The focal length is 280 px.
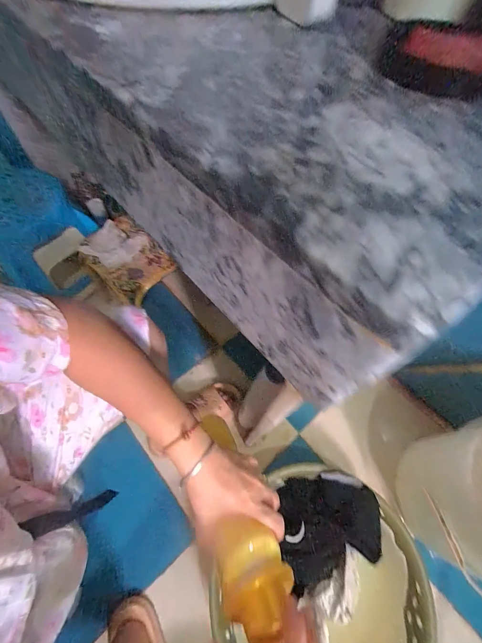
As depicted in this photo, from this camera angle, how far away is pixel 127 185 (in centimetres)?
25.3

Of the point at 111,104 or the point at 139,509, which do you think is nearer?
the point at 111,104

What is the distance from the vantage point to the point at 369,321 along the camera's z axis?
0.111 meters

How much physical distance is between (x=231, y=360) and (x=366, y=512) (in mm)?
466

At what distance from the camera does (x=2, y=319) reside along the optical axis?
0.235 m

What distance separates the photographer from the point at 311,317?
0.466 feet

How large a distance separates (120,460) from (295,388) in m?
0.638

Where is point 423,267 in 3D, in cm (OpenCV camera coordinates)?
(7.4, -2.2, 11.3)

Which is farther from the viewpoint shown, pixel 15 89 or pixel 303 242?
pixel 15 89

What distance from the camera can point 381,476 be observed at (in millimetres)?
685

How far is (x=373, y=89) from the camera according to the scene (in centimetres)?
18.6

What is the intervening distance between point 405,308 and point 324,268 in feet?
0.111

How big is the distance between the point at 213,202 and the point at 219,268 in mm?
51

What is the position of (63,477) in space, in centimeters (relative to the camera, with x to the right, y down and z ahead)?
(-26.3, 23.0, 41.2)

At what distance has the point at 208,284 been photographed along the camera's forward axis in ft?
0.792

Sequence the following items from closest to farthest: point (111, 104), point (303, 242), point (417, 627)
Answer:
1. point (303, 242)
2. point (111, 104)
3. point (417, 627)

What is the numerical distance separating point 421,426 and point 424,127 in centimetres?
69.9

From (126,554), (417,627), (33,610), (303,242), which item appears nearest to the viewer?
(303,242)

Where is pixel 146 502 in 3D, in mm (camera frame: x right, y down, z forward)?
(-222, 426, 656)

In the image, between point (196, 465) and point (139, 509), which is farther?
point (139, 509)

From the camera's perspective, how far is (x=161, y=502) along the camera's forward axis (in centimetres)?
65.8

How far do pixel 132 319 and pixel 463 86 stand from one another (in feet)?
1.267

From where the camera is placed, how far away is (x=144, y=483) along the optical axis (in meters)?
0.672
